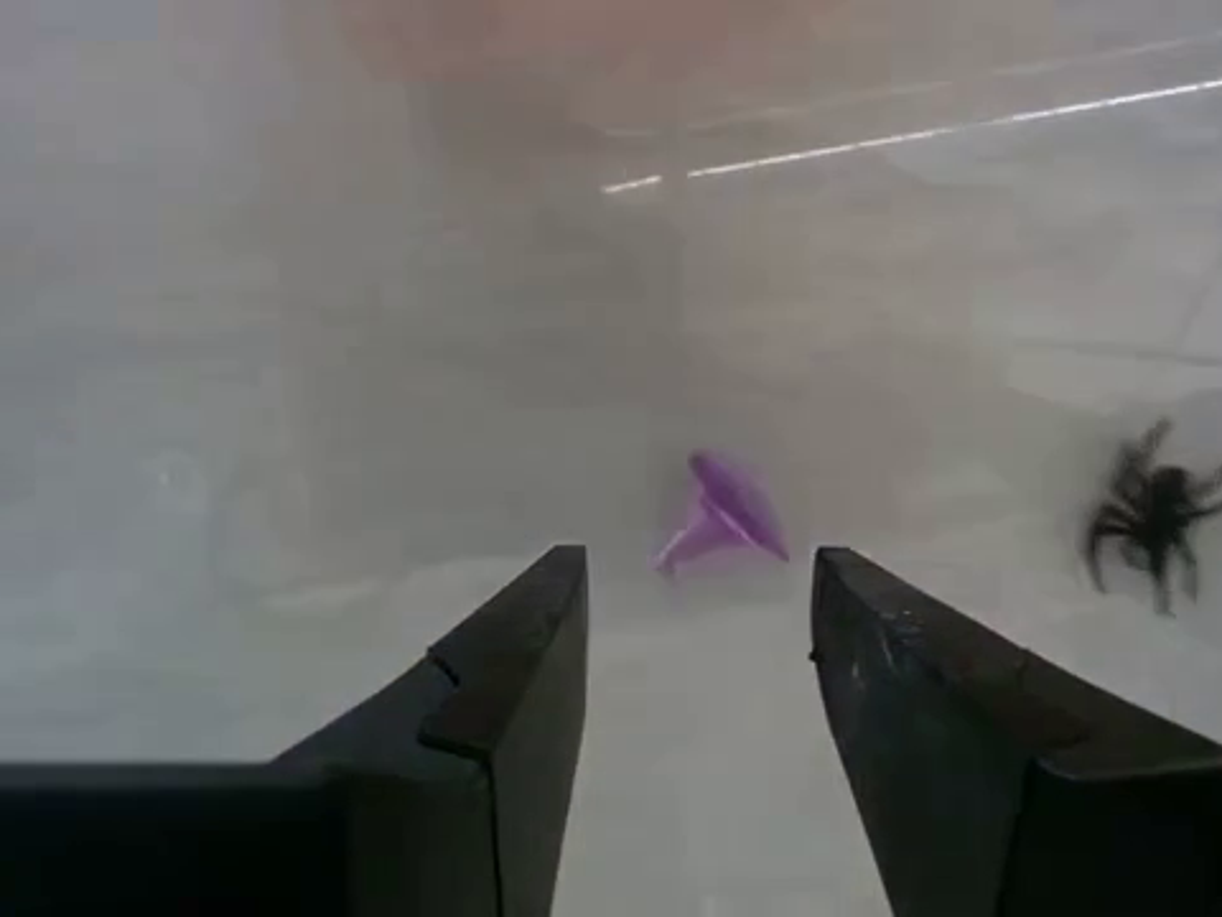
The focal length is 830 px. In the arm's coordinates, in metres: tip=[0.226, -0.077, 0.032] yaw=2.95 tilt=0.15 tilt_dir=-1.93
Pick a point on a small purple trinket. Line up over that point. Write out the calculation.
Small purple trinket: at (721, 518)
Going straight down, the gripper lands at: (697, 510)
Error right in the image: about 0.004 m
Error up in the image: about -0.002 m
Image right, in the arm's axes = (cos(yaw), sin(yaw)) = (cos(2.95), sin(2.95)) = (-0.982, 0.190)
Image up, in the arm's axes = (-sin(yaw), cos(yaw)) = (-0.190, -0.982)
Move = error right * image right + error up * image up = 0.004 * (-0.982, 0.190) + (-0.002) * (-0.190, -0.982) = (-0.004, 0.003) m
Target = tip + move = (0.226, -0.077) + (-0.004, 0.003) = (0.222, -0.074) m
Length of the move = sqrt((-0.004)^2 + 0.003^2) = 0.005 m
Lined up before the move (within 0.02 m)? 0.005 < 0.02, so yes
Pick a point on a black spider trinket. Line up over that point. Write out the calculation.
Black spider trinket: at (1157, 513)
Going straight down, the gripper lands at: (697, 510)
Error right in the image: about 0.086 m
Error up in the image: about -0.003 m
Image right, in the arm's axes = (cos(yaw), sin(yaw)) = (cos(2.95), sin(2.95)) = (-0.982, 0.190)
Image up, in the arm's axes = (-sin(yaw), cos(yaw)) = (-0.190, -0.982)
Move = error right * image right + error up * image up = 0.086 * (-0.982, 0.190) + (-0.003) * (-0.190, -0.982) = (-0.084, 0.019) m
Target = tip + move = (0.226, -0.077) + (-0.084, 0.019) = (0.142, -0.058) m
Length of the move = sqrt((-0.084)^2 + 0.019^2) = 0.086 m
Lined up before the move (within 0.02 m)? 0.086 >= 0.02, so no
